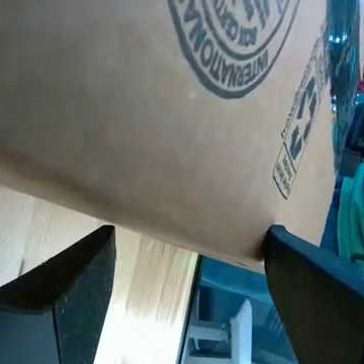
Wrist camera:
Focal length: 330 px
In the end effector frame, what up/down move lines me up with the box located at <77, 112>?
Answer:
Up: 0.048 m
Sideways adjustment for the box located at <77, 112>?
Answer:
Left: 0.021 m
